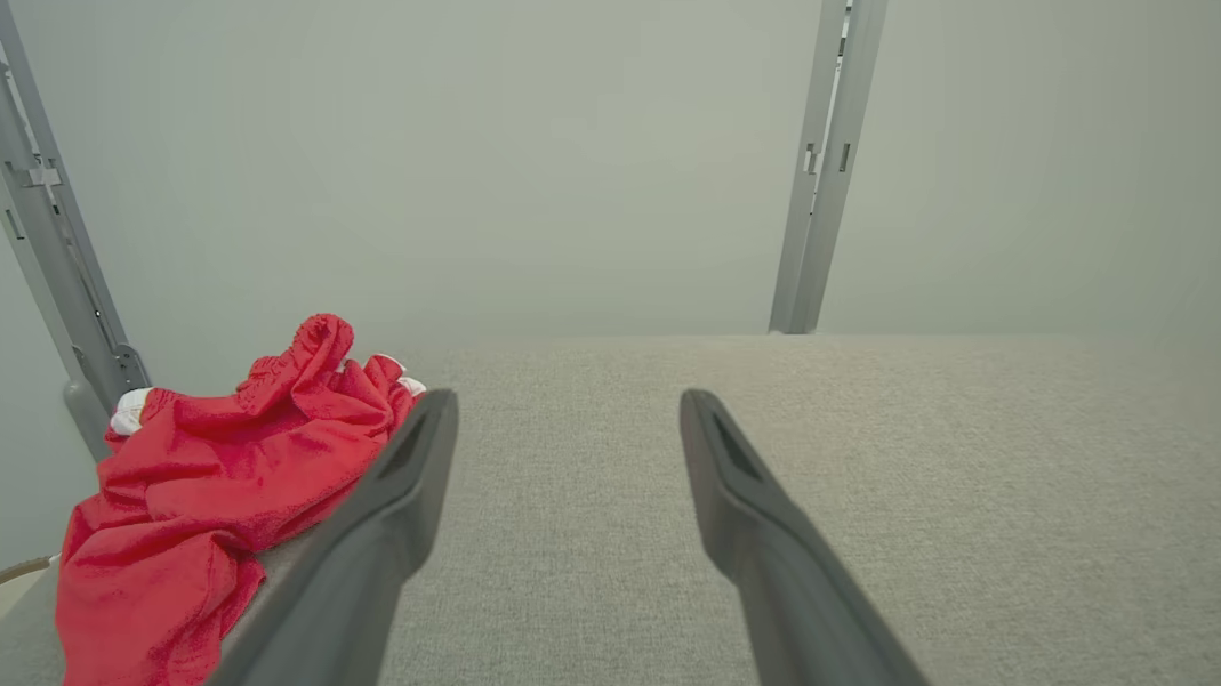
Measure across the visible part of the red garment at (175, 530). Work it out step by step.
Real size ≈ 23.2 cm
Edge pixels: (64, 677), (338, 319)
Size in the image = √((338 − 64)² + (677 − 319)²) = 451 px
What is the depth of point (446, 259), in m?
0.780
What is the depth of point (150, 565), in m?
0.245
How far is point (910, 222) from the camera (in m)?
0.758
